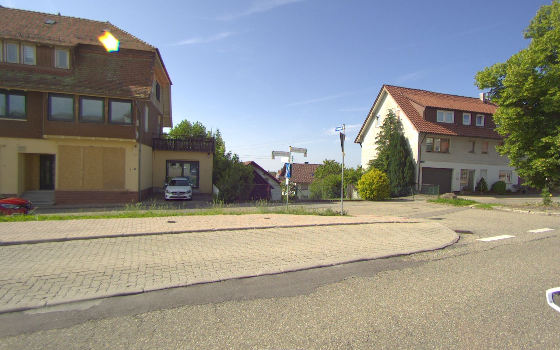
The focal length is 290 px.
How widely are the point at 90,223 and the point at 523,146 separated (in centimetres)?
2400

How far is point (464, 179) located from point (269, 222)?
1104 inches

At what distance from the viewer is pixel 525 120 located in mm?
16110

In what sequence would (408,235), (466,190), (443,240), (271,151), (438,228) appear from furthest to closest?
(466,190)
(271,151)
(438,228)
(408,235)
(443,240)

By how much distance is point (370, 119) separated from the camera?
3362 cm

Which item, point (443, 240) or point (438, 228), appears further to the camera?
point (438, 228)

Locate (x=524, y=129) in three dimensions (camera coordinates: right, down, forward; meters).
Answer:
(14.21, -2.69, 16.82)

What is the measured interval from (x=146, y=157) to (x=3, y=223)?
16203 mm

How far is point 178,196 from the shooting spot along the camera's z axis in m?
19.8

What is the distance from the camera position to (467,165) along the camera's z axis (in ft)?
94.4

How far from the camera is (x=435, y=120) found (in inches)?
1105

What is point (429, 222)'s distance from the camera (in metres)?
10.1

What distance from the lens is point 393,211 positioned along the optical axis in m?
14.9

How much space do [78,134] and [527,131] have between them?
27016 millimetres

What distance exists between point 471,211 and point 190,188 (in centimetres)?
1737

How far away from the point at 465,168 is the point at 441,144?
3678mm

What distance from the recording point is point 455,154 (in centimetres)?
2825

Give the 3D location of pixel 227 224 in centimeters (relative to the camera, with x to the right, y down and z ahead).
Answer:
(-140, 118, 737)

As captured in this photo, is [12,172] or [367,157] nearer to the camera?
[12,172]

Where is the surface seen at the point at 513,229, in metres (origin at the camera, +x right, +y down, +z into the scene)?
(7.32, 1.59, 9.09)

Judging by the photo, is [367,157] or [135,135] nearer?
[135,135]

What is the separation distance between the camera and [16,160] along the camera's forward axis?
57.6 feet

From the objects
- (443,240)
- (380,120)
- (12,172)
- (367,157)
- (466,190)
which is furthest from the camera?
(367,157)
